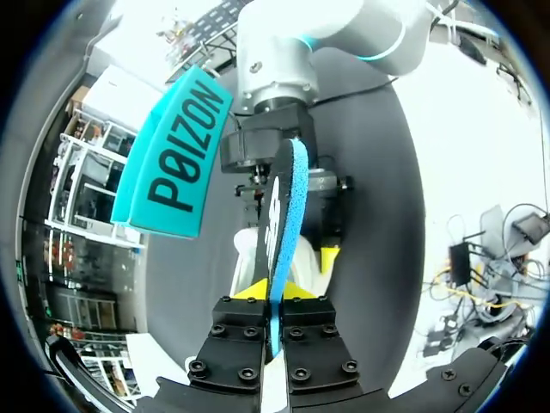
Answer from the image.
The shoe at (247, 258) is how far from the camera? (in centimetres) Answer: 18.7 cm, roughly.
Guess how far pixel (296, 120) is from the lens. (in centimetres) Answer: 14.8 cm, roughly.
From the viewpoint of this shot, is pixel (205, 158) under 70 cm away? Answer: yes
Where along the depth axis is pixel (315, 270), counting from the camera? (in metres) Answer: It's about 0.183 m away.
